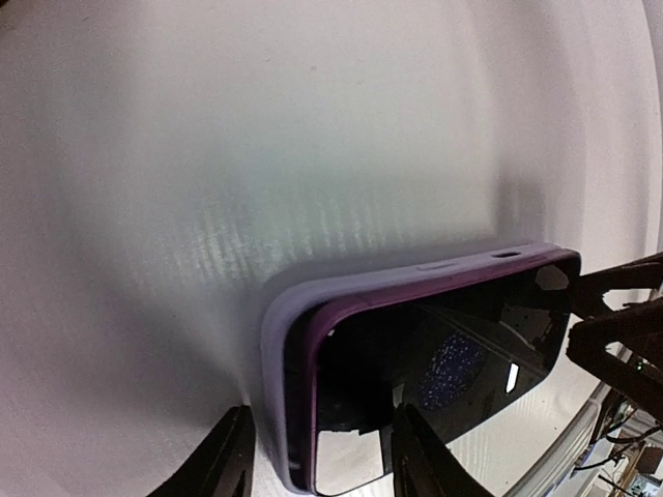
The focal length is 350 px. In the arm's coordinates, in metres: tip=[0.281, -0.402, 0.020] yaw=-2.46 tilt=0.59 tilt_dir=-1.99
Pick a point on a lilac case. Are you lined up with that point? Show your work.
Lilac case: pixel (387, 287)
Where the gripper would land: (320, 424)
Error right in the image ~ 0.019 m
Error up in the image ~ 0.040 m
Image right, in the arm's axes = (cos(yaw), sin(yaw)) = (cos(-2.46), sin(-2.46)) = (-0.777, -0.630)
Image up, in the arm's axes = (-sin(yaw), cos(yaw)) = (0.630, -0.777)
Move = error right * image right + error up * image up = 0.019 * (-0.777, -0.630) + 0.040 * (0.630, -0.777) = (0.010, -0.043) m
Goal = tip + move = (0.281, -0.402) + (0.010, -0.043) = (0.291, -0.445) m
Length of the move = sqrt(0.010**2 + (-0.043)**2) = 0.044 m
Lined up (within 0.02 m)? 0.044 >= 0.02, so no
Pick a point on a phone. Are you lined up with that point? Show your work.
Phone: pixel (452, 337)
Where the gripper would land: (320, 424)
Error right in the image ~ 0.040 m
Error up in the image ~ 0.021 m
Image right, in the arm's axes = (cos(yaw), sin(yaw)) = (cos(-2.46), sin(-2.46)) = (-0.777, -0.630)
Image up, in the arm's axes = (-sin(yaw), cos(yaw)) = (0.630, -0.777)
Move = error right * image right + error up * image up = 0.040 * (-0.777, -0.630) + 0.021 * (0.630, -0.777) = (-0.018, -0.042) m
Goal = tip + move = (0.281, -0.402) + (-0.018, -0.042) = (0.263, -0.444) m
Length of the move = sqrt((-0.018)**2 + (-0.042)**2) = 0.046 m
Lined up (within 0.02 m)? 0.046 >= 0.02, so no
